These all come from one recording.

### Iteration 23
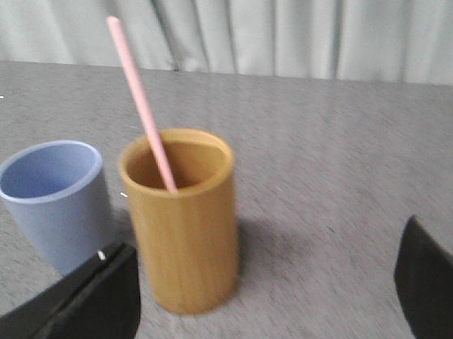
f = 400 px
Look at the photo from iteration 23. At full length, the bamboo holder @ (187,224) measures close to 6 inches.

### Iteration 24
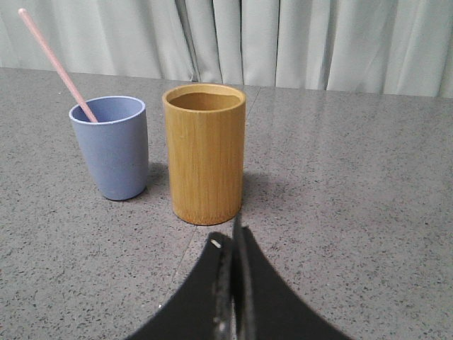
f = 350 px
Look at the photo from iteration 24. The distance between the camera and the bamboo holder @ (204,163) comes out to 13 inches.
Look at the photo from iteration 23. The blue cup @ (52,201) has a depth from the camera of 12 inches.
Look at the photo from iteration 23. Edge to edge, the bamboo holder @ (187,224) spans 3 inches.
